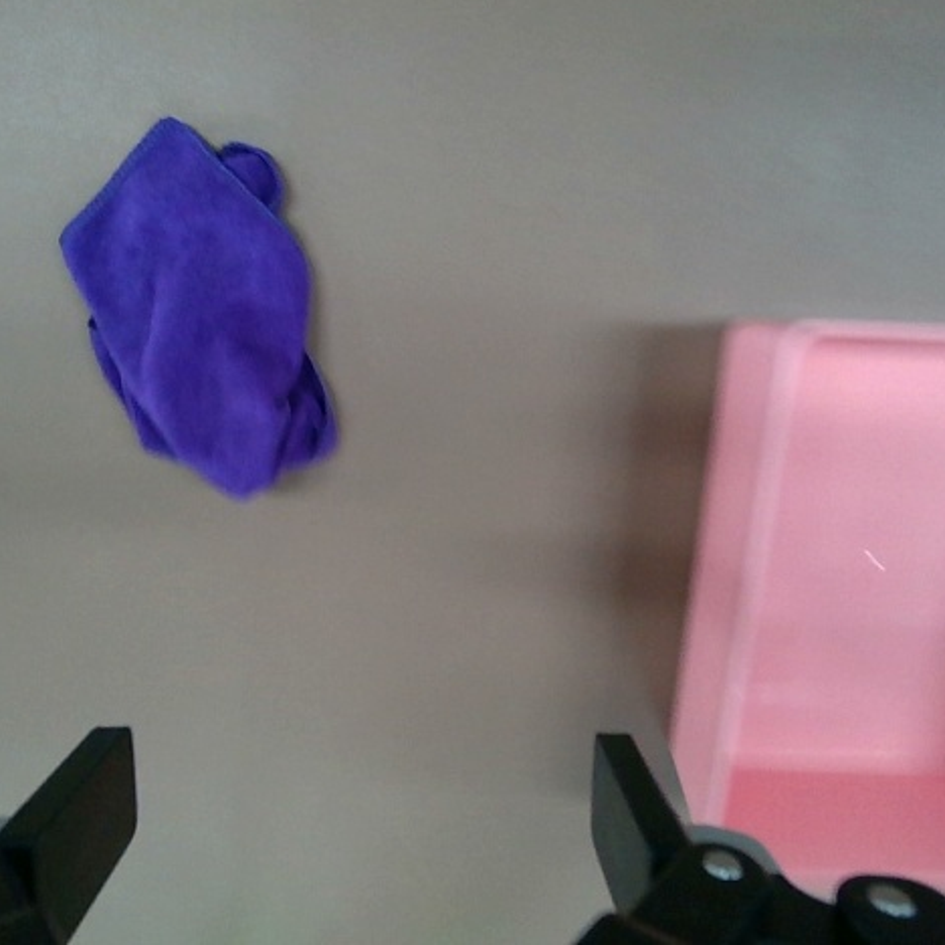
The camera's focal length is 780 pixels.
Set the gripper width for the cloth at pixel (200, 362): how wide is it?
138 mm
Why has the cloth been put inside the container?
It hasn't; it's lying outside it.
how big is the cloth at pixel (200, 362) lengthwise
206 mm
From this vantage point, how far off is the cloth at pixel (200, 362)?
436 mm
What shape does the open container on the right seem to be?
Rectangular, like a box
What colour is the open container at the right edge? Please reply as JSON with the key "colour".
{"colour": "pink"}
